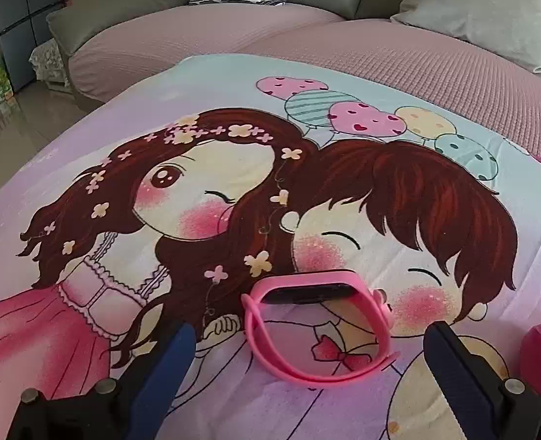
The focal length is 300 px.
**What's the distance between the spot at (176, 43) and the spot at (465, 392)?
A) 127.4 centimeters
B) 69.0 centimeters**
B

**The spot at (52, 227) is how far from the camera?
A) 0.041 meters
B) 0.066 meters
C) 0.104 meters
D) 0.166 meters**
D

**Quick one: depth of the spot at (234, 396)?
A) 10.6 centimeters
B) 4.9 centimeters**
A

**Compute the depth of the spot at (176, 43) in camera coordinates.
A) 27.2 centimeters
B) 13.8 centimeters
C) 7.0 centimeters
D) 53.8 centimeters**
D

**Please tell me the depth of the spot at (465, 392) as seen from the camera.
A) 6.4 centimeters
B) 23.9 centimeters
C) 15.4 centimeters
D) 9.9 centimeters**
A

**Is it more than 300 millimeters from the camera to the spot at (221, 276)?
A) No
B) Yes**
A

